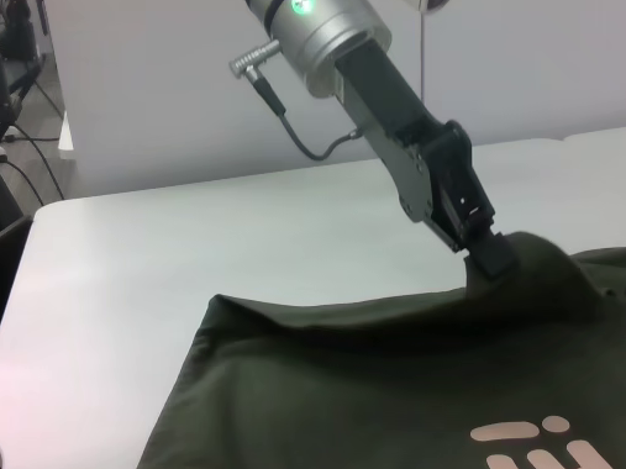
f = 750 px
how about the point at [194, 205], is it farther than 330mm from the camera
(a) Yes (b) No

a

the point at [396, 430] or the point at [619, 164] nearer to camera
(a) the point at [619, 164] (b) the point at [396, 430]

b

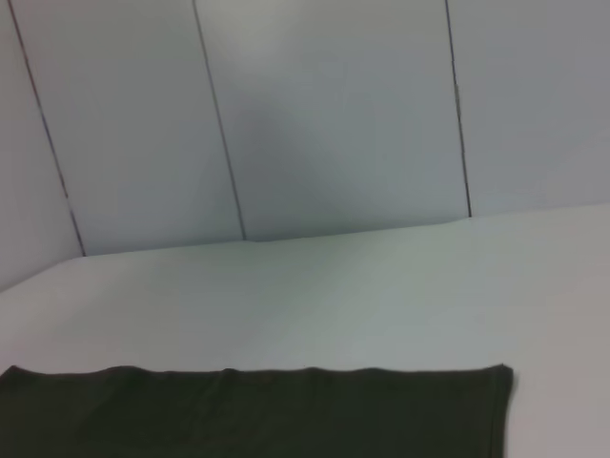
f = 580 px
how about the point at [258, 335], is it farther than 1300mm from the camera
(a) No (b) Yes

a

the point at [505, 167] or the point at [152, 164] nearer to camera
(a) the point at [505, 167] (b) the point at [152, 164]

a

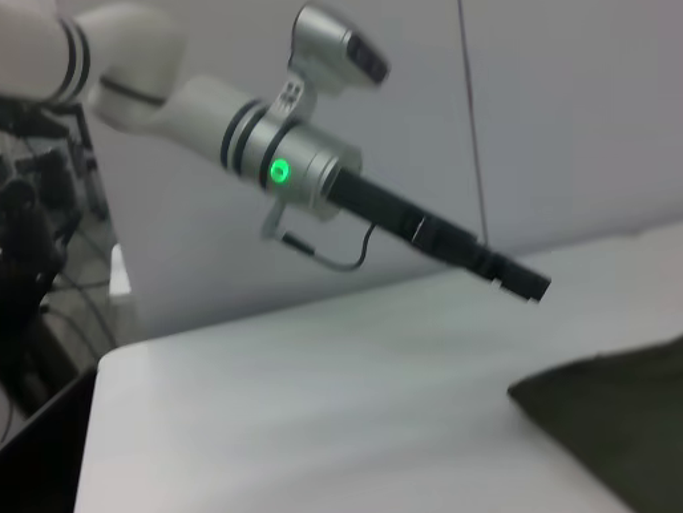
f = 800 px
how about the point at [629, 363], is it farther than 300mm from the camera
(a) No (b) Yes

b

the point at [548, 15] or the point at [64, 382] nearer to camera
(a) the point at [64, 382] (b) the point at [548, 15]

b

